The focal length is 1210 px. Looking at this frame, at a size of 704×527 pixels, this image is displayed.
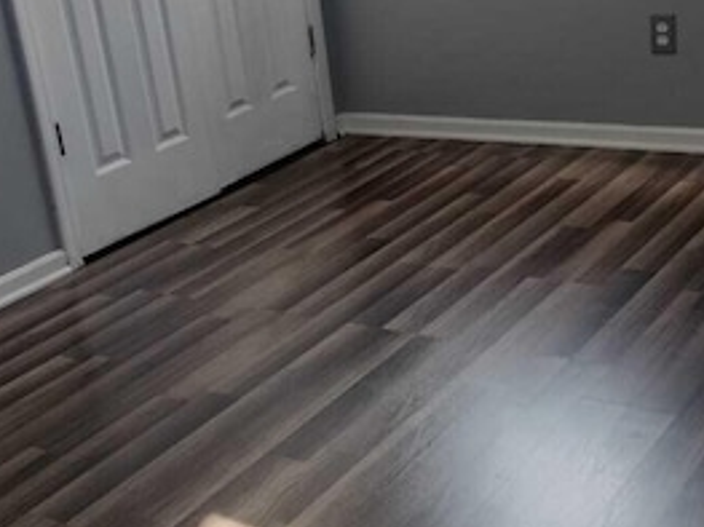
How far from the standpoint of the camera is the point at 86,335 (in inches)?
118

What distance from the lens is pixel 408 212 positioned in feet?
11.5

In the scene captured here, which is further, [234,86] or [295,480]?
[234,86]

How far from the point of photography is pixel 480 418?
2.33 metres

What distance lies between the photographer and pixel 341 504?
6.97 ft

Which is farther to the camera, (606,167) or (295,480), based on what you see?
(606,167)

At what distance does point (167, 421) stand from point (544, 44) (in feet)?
6.42

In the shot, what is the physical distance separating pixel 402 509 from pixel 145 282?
55.9 inches

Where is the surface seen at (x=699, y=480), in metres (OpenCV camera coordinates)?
(0.58, 0.36, 2.03)

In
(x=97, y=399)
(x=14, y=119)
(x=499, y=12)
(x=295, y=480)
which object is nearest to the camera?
(x=295, y=480)

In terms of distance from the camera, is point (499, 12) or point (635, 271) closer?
point (635, 271)

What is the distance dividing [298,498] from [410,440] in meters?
0.26

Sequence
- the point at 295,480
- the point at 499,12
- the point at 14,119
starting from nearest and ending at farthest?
the point at 295,480 → the point at 14,119 → the point at 499,12

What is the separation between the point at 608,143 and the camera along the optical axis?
3833mm

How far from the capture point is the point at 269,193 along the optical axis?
3.88m

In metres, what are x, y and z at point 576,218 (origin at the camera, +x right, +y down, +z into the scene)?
(0.61, -0.12, 3.28)

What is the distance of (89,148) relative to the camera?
3.45 m

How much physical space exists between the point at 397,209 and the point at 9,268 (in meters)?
1.10

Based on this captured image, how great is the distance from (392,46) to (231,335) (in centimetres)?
166

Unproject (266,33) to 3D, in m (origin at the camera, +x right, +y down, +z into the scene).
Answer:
(-0.28, -0.76, 4.03)

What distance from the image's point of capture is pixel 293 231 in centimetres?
351

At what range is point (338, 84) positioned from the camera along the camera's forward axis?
4.37 metres

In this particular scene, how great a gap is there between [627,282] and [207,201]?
1.53 metres
